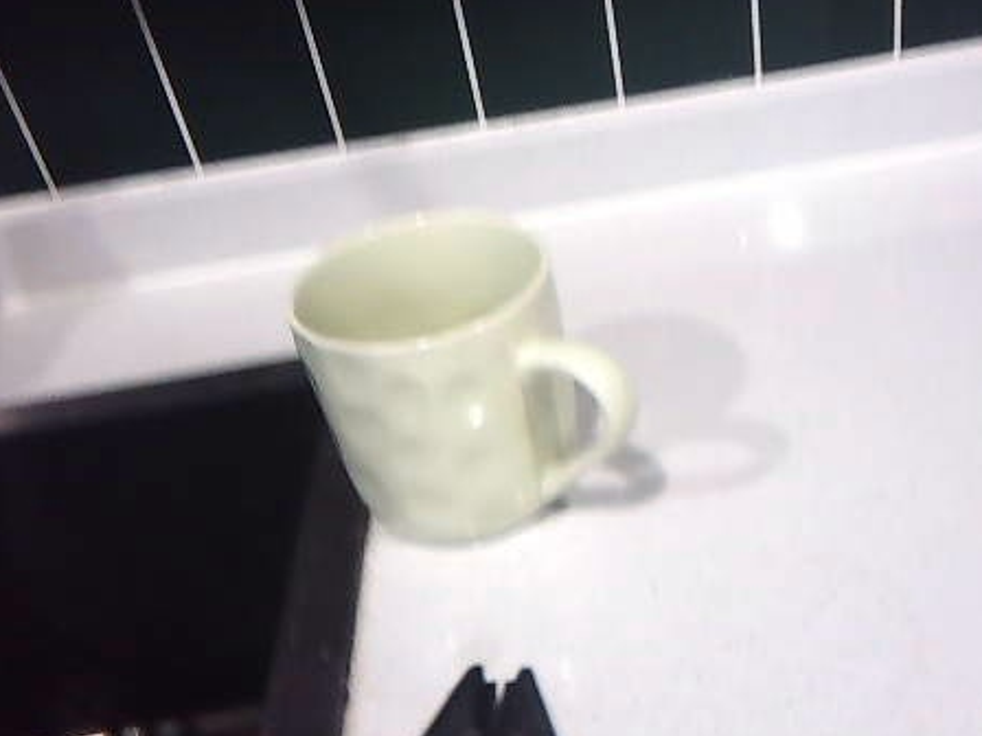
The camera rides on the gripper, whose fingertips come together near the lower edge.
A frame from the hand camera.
Q1. Looking down from my wrist, is the mug off to my left?
A1. yes

Q2. Would the gripper still be short of the mug after advancing 400 mm in the direction it points?
A2. no

